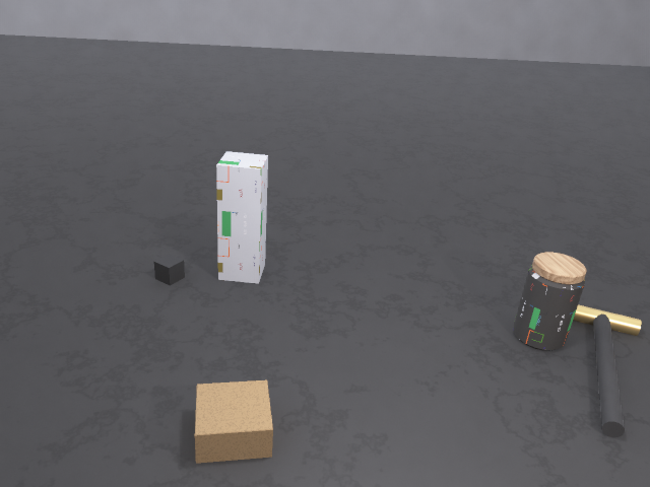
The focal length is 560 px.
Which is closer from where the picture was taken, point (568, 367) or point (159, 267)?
point (568, 367)

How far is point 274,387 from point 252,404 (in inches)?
3.63

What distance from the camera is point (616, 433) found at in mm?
692

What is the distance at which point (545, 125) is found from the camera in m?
2.096

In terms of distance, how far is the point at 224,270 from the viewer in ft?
3.113

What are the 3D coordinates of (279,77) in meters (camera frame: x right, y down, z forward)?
(-0.202, -0.741, 2.522)

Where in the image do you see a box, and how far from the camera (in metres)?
[242,216], 0.901 metres

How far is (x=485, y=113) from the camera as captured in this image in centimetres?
220.1

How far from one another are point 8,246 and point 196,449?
0.625 meters

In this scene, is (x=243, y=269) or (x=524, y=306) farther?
(x=243, y=269)

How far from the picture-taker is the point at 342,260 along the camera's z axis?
41.45 inches

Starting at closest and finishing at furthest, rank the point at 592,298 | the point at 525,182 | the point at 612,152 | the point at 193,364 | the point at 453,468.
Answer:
the point at 453,468
the point at 193,364
the point at 592,298
the point at 525,182
the point at 612,152

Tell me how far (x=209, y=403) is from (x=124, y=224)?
589mm

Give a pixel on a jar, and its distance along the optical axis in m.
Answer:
[549, 300], 0.804 m

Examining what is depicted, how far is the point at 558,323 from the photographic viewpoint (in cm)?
81.8

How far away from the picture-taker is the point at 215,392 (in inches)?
25.85

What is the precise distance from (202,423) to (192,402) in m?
0.092

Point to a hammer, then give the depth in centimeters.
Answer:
[607, 362], 79.0 centimeters

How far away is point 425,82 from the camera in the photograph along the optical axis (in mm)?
2666

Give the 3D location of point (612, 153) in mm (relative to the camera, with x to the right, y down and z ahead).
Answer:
(929, -290, 1823)
